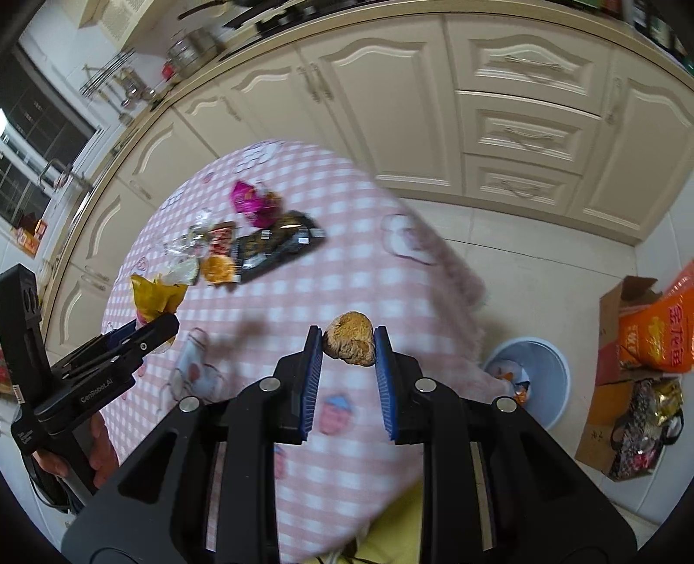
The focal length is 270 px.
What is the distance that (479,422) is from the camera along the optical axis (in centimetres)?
6.4

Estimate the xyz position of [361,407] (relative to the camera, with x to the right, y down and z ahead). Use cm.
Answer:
(0.9, 8.2, 16.2)

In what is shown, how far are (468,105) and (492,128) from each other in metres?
0.096

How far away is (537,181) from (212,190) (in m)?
0.880

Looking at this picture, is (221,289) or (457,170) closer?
(221,289)

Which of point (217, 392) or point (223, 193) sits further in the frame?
point (223, 193)

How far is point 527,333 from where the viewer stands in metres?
0.725

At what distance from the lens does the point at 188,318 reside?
0.258 metres

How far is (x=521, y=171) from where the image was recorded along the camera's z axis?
0.653 meters

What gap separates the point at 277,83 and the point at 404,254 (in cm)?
82.3

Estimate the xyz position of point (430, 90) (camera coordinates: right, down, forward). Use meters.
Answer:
(0.218, -0.494, 0.545)

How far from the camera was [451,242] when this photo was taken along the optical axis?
0.944 meters

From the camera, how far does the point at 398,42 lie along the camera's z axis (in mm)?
436

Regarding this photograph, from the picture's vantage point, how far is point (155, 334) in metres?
0.152

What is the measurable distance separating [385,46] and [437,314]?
653 millimetres

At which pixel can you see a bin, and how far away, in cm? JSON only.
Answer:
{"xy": [527, 382], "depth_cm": 63.3}

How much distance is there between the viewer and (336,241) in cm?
22.2

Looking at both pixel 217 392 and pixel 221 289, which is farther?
pixel 221 289
